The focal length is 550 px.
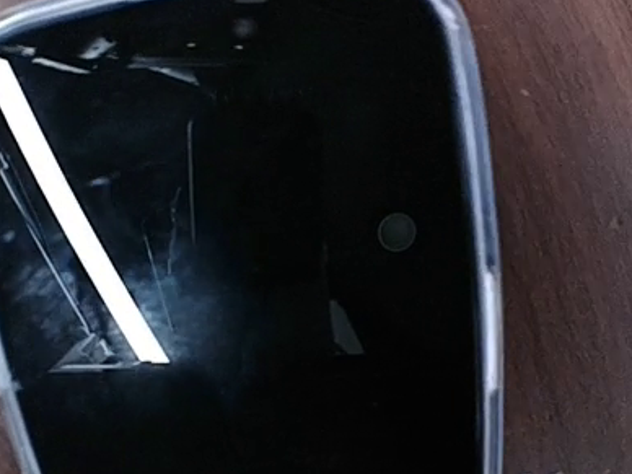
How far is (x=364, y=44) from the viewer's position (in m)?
0.079

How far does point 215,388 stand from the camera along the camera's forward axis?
0.264 ft

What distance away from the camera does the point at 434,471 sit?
0.086 metres

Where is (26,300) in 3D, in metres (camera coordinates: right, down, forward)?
(-0.044, 0.009, 0.076)

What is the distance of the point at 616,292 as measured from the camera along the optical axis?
0.302 ft

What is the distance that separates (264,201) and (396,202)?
1.9cm

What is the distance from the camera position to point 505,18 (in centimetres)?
8.4

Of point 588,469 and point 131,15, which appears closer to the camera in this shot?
point 131,15

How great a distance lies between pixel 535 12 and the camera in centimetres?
8.5

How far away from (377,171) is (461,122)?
1.6cm

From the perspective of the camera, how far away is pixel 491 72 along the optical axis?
0.278 feet

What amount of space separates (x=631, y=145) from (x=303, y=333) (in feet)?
0.223

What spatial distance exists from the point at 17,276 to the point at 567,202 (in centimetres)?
9.1

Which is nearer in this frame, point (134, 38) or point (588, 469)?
point (134, 38)

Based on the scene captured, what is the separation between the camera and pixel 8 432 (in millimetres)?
81

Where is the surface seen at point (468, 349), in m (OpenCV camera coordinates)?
(0.024, 0.017, 0.084)

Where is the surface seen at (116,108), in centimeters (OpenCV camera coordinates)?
(-2.9, -1.9, 7.6)

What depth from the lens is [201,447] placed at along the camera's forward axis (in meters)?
0.081

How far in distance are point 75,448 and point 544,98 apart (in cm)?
9.7
